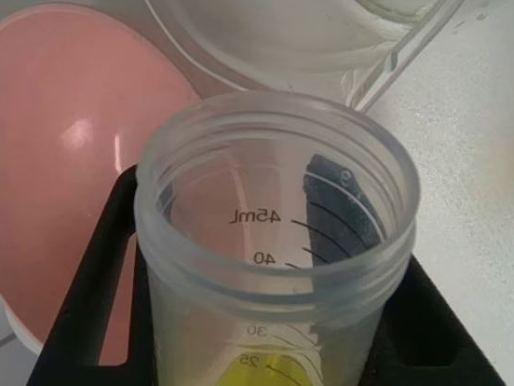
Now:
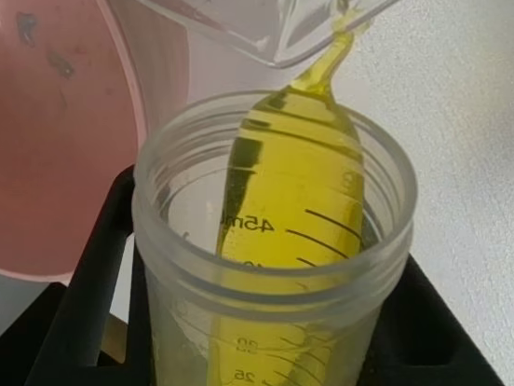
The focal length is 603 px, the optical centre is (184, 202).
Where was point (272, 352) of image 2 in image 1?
moved
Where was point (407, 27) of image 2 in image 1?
[466, 148]
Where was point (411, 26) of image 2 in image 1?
[469, 147]
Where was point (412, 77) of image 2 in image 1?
[480, 190]
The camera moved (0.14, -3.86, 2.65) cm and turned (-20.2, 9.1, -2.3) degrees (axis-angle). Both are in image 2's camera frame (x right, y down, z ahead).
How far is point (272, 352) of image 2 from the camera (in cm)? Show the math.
Match in image 1: it moved, so can't triangulate
Depth by eye ~ 7.9 cm
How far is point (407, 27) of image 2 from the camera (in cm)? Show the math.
Match in image 1: (466, 148)
Lens distortion: small
Corrected for the turn = (466, 148) rotated by (20.2, -9.1, 2.3) degrees = (382, -62)
Parallax in y = -62 - 27 = -89 px
Pixels from centre = -62 - 202 = -264 px
Depth = (focal length * move down - pixels from centre * move ahead) / parallax = (603 * (-3.86) - (-264) * 2.65) / (-89) = (-2327.58 - (-699.6)) / (-89) = -1627.98 / (-89) = 18.3 cm
